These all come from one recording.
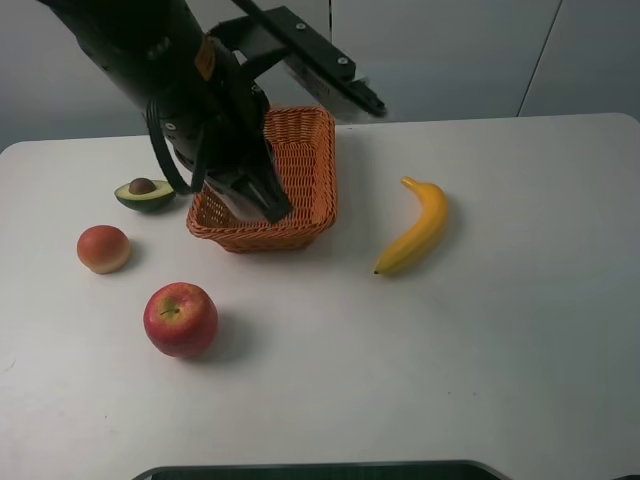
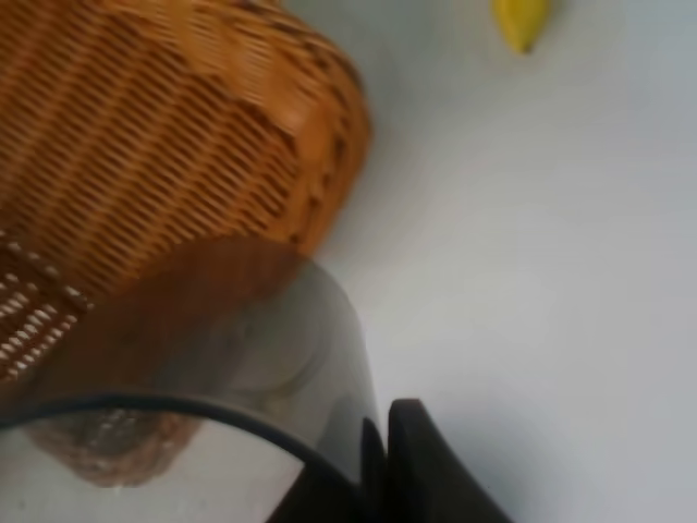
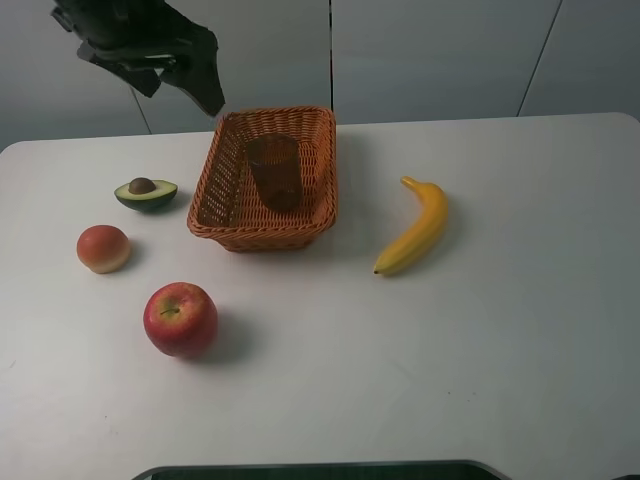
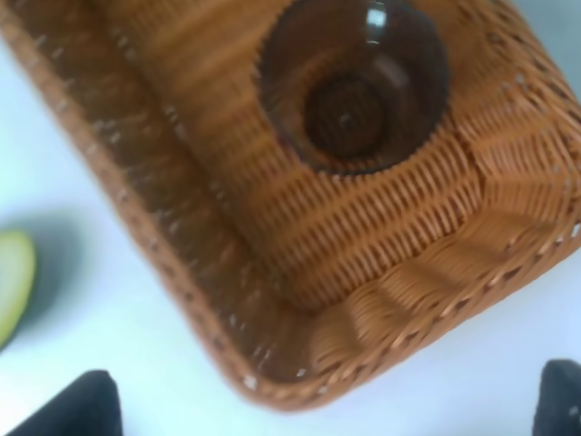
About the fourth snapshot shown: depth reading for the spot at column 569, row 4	13.8 inches
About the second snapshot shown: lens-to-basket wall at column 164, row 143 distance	12.1 inches
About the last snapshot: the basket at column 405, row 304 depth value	11.7 inches
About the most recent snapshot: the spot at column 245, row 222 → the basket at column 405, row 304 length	3.8 inches
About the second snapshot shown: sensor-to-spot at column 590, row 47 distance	11.5 inches
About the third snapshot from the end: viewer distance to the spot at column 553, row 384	11.7 inches
